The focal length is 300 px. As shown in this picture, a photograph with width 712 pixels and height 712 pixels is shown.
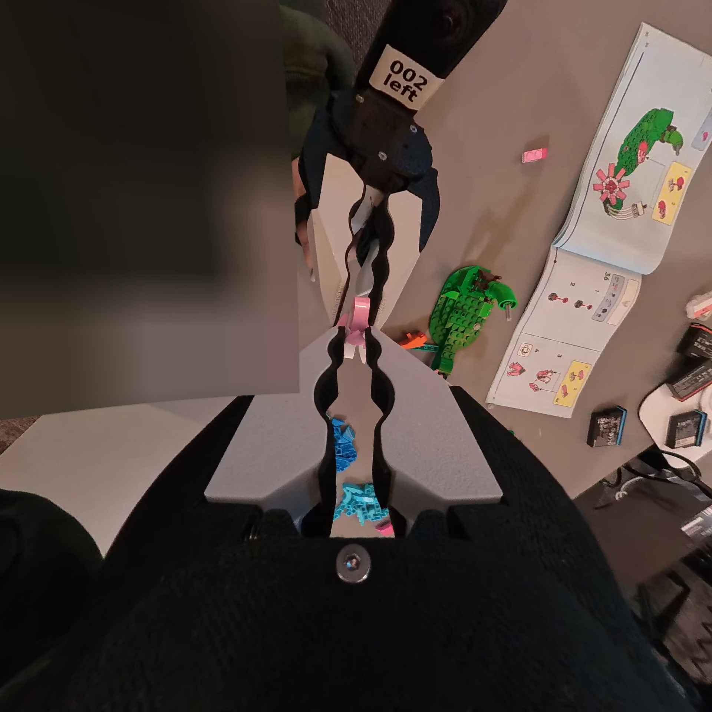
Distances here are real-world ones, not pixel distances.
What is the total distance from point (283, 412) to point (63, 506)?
1.499ft

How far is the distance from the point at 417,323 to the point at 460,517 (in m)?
0.291

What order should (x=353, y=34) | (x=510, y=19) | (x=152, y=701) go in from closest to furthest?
1. (x=152, y=701)
2. (x=510, y=19)
3. (x=353, y=34)

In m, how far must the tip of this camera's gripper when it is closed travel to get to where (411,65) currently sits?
0.155

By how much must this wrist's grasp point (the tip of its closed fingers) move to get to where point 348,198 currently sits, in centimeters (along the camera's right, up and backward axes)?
(-0.4, 7.7, -1.8)

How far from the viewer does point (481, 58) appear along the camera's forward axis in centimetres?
26.6

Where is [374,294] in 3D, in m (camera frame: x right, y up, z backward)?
(0.011, 0.035, -0.170)

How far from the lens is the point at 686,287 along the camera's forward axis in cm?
36.4

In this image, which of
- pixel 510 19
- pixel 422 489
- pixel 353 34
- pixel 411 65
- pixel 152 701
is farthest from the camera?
pixel 353 34

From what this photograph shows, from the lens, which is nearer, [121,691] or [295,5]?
[121,691]

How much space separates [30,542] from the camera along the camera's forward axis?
0.186 meters

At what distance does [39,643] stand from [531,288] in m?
0.426

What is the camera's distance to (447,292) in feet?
1.066

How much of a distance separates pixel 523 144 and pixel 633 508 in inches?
22.52

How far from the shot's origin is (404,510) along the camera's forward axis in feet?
0.242

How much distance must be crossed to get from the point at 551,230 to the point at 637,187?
3.73 inches

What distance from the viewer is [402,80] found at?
0.594ft

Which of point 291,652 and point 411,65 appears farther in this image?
point 411,65

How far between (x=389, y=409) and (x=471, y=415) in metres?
0.023

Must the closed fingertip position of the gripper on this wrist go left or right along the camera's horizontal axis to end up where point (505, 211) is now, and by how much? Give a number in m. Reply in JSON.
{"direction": "right", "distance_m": 0.156}

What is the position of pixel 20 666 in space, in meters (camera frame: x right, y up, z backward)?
(-0.099, -0.092, -0.089)

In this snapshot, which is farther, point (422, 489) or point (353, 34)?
point (353, 34)

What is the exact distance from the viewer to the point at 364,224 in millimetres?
214

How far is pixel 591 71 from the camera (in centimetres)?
27.9

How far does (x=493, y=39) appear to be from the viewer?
26.2cm

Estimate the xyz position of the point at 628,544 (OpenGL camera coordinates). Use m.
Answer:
(0.426, -0.295, -0.468)

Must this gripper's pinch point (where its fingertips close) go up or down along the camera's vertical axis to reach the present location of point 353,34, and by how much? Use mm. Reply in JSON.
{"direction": "up", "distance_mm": 863}
